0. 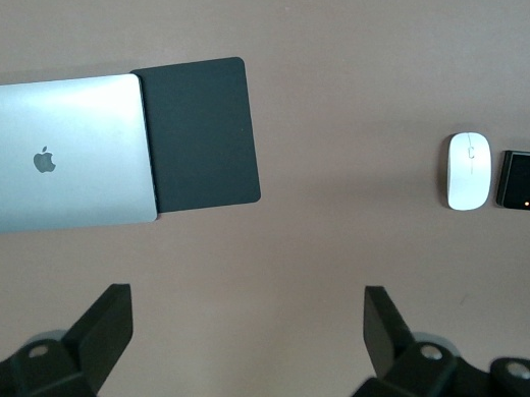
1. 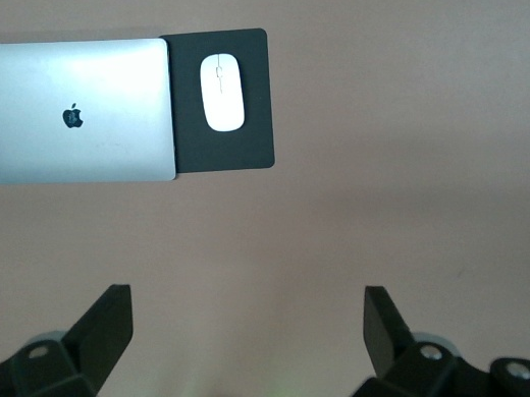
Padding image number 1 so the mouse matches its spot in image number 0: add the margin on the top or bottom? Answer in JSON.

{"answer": "top"}

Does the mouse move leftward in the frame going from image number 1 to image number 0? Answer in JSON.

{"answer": "no"}

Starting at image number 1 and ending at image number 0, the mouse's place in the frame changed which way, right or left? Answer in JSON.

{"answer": "right"}

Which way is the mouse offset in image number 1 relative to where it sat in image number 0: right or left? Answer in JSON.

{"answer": "left"}

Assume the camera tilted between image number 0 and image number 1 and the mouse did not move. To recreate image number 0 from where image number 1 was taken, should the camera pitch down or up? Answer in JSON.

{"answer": "up"}

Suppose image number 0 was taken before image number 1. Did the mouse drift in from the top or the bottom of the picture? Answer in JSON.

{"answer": "the bottom"}

